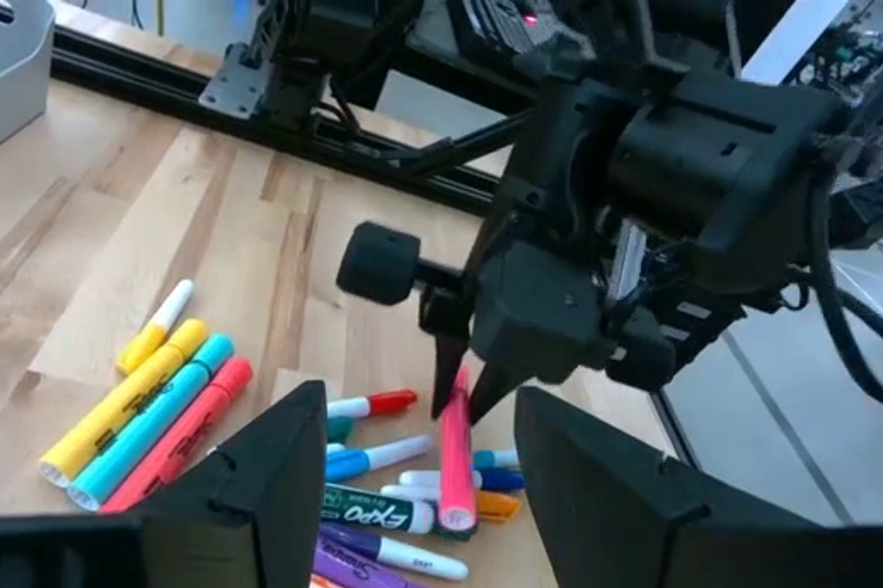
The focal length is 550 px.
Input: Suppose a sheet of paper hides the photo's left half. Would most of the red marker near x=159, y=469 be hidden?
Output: yes
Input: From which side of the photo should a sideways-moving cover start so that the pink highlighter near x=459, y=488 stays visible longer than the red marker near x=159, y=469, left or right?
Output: left
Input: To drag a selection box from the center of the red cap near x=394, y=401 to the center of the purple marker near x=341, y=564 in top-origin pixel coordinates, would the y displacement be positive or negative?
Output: positive
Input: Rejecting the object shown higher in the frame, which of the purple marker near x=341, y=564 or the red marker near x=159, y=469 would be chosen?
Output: the purple marker
